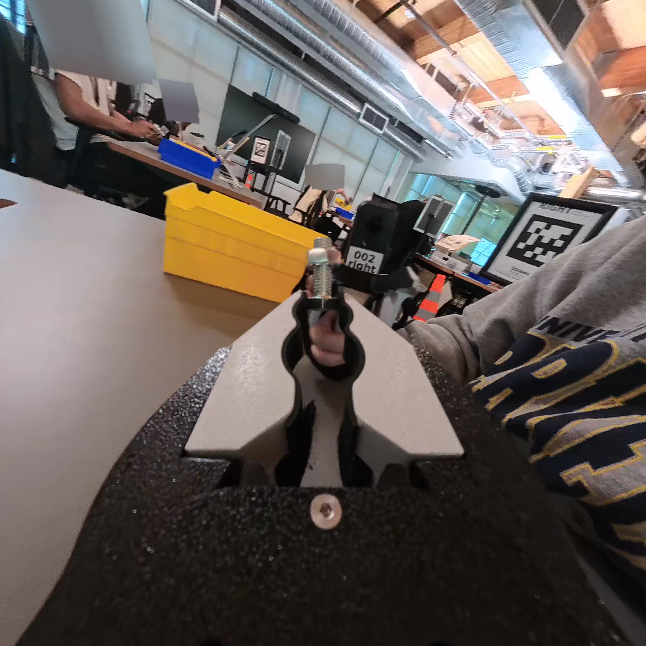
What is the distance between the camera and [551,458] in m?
0.228

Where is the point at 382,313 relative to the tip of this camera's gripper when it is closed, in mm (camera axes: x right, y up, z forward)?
(48, -7, 69)

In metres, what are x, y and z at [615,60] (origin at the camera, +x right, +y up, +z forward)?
(3.125, 2.802, 2.892)

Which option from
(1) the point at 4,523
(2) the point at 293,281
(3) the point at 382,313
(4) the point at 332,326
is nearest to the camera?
(1) the point at 4,523

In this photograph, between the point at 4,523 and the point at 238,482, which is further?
the point at 4,523

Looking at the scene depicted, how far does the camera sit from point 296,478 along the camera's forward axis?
0.598ft

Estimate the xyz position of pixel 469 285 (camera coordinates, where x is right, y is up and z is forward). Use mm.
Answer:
(1418, 365, 2617)

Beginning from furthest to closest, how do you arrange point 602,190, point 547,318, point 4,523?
point 602,190
point 547,318
point 4,523

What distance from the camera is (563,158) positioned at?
13.428 ft

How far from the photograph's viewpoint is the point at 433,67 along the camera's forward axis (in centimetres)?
433.3

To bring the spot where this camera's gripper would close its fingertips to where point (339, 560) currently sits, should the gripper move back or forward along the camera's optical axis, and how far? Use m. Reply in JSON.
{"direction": "back", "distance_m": 0.108}

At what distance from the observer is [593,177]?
12.771 feet

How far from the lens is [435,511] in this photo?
0.050 metres

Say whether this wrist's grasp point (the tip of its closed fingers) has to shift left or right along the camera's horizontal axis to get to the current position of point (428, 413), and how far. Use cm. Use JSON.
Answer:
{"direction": "right", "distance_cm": 2.8}

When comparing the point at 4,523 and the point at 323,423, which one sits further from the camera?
the point at 323,423

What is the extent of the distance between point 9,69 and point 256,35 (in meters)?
5.227

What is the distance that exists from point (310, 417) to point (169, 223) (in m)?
0.289

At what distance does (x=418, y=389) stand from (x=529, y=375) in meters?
0.253

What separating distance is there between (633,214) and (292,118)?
559.4cm

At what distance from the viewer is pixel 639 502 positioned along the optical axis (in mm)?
179

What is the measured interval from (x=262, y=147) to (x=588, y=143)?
154.94 inches

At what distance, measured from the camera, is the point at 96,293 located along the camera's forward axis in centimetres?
27.2

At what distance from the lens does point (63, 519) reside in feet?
0.400

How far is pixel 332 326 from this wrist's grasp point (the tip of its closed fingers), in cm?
9.9

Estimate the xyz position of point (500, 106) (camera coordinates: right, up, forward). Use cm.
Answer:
(280.5, 342.3, 429.1)

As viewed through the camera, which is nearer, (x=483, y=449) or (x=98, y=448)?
(x=483, y=449)

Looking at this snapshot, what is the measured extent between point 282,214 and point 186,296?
353.6 cm
